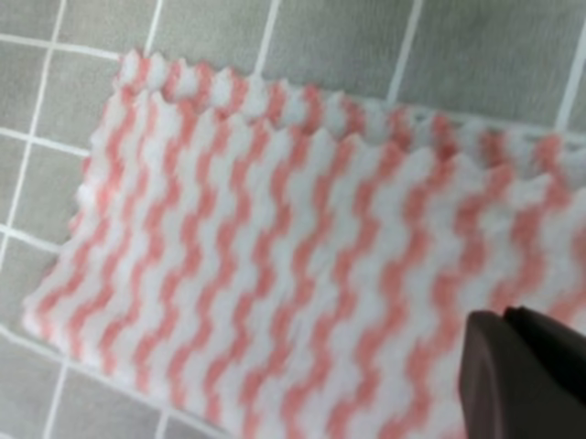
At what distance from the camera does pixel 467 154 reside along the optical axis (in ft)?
0.523

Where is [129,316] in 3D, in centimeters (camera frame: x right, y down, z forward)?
(-5.5, 2.9, 20.1)

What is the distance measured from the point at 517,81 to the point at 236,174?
90 mm

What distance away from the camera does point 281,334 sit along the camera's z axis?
17.8 centimetres

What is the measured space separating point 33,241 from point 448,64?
0.549 feet

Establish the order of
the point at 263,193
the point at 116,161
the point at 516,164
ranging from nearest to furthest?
the point at 516,164, the point at 263,193, the point at 116,161

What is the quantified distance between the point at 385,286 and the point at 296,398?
0.148 feet

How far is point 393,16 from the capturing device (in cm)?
17.1

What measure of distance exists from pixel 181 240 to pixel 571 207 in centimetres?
12.1

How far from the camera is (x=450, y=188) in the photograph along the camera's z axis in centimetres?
16.1

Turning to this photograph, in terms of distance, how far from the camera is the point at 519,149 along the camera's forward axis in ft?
0.506

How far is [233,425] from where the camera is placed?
0.599 feet

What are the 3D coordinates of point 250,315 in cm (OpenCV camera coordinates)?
(-1.1, 2.6, 18.2)

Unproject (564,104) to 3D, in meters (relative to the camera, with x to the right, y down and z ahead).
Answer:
(0.075, -0.035, 0.151)

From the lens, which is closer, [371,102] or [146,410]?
[371,102]

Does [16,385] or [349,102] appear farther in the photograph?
[16,385]

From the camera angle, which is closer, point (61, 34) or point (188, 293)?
point (188, 293)

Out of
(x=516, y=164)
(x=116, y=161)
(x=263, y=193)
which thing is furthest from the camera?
(x=116, y=161)

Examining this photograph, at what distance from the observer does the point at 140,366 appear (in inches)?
7.79

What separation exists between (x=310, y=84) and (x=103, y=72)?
0.086m

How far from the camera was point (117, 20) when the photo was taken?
8.36 inches

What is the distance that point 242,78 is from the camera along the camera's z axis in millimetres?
189

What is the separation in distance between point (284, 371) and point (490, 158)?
0.292 feet
